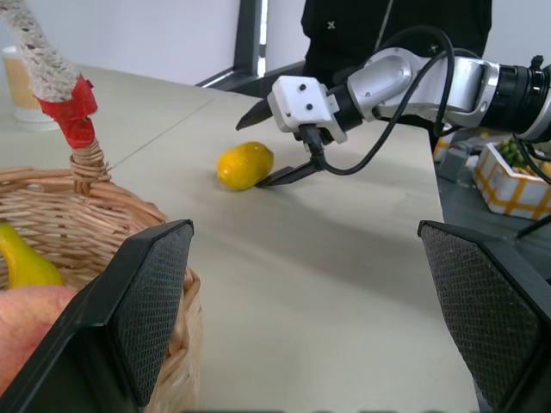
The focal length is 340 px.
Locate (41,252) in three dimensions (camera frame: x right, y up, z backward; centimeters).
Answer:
(-15.3, -2.9, -22.2)

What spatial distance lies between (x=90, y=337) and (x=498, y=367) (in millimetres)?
77

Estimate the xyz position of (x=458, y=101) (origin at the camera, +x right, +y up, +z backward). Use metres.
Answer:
(0.165, 0.096, -0.304)

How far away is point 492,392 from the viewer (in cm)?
6.9

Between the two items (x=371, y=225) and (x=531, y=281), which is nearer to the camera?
(x=531, y=281)

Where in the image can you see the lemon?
[245, 166]

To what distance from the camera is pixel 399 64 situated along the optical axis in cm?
31.9

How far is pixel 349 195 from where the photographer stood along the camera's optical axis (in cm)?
39.6

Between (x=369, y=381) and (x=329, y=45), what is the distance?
783mm

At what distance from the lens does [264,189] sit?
391mm

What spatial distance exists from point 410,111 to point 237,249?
0.215m

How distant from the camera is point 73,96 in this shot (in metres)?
0.157

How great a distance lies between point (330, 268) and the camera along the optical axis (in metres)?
0.296

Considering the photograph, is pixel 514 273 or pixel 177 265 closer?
pixel 514 273

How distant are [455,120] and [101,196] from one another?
0.305 m

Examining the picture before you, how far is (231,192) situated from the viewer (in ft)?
1.252

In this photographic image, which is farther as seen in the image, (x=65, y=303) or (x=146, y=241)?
(x=65, y=303)

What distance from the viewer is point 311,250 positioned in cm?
31.3
